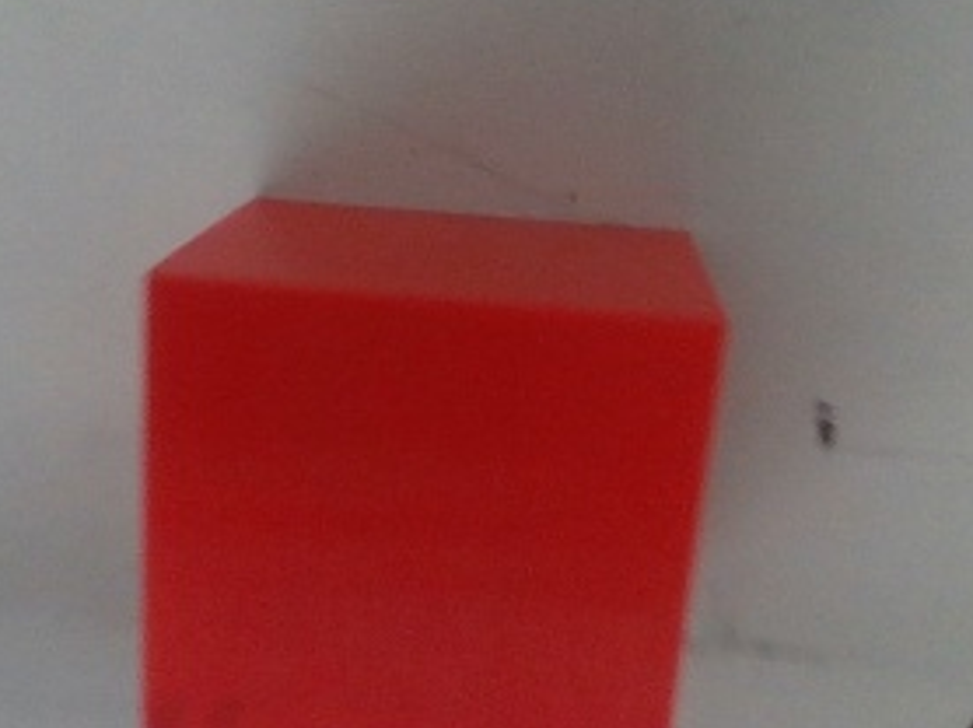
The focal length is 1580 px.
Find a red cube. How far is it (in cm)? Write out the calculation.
Pixel: (425, 512)
Opposite edges: (143, 484), (698, 529)
Apparent span = sqrt((698 - 143)^2 + (529 - 484)^2) = 557 px
Real span: about 4.8 cm
Depth = focal length * real span / apparent span = 1580 * 4.8 / 557 = 13.6 cm
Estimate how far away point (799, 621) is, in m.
0.185
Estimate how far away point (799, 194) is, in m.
0.172
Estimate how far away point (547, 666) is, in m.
0.139
